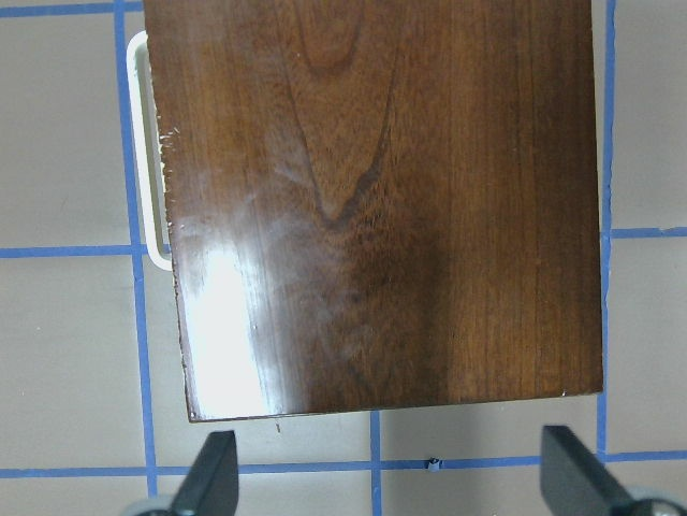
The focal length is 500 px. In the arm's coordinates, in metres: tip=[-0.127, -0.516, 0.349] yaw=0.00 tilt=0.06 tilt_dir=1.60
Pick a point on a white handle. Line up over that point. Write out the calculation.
White handle: pixel (136, 51)
Going straight down, the gripper lands at: (369, 341)
Offset right in the picture ≈ -0.161 m
Offset up in the picture ≈ 0.199 m
Picture right, in the arm's axes = (cos(yaw), sin(yaw)) = (cos(0.00), sin(0.00)) = (1.000, 0.000)
Picture up, in the arm's axes = (-sin(yaw), cos(yaw)) = (0.000, 1.000)
Move = offset right × picture right + offset up × picture up = -0.161 × (1.000, 0.000) + 0.199 × (0.000, 1.000) = (-0.161, 0.199) m
Goal = tip + move = (-0.127, -0.516) + (-0.161, 0.199) = (-0.288, -0.317) m
Length of the move = √((-0.161)² + 0.199²) = 0.256 m
Lined up already (within 0.02 m)? 0.256 ≥ 0.02, so no
